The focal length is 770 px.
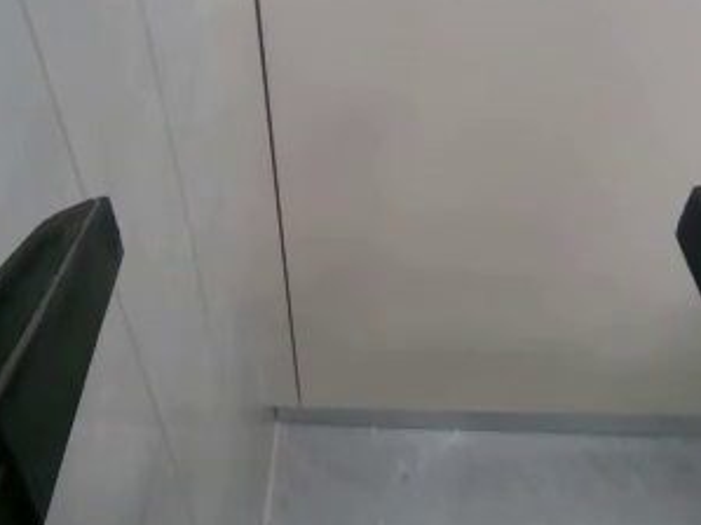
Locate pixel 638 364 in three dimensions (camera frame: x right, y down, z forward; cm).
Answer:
(28.1, 9.9, 74.8)

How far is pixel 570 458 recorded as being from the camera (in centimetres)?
84.8

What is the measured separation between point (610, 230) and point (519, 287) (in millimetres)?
94

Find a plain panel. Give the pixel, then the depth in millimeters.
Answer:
[540,101], 539 millimeters

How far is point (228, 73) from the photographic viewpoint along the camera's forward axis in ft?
1.762

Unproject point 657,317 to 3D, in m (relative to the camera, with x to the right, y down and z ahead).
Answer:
(0.279, 0.050, 0.696)

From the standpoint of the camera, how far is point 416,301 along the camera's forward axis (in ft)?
2.271

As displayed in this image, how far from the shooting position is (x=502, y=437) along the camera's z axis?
0.858 meters

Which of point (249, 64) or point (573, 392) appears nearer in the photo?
point (249, 64)

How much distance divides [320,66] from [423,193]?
0.134 metres

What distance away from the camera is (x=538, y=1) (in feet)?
1.596

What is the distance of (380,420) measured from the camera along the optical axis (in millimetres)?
868

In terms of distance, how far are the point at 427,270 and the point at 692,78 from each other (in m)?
0.257

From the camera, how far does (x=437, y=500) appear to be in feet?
2.668

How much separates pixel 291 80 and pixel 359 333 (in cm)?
27.7

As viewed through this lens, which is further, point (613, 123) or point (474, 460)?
point (474, 460)

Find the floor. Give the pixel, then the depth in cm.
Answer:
[540,523], 79.7 cm

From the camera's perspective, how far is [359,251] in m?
0.650
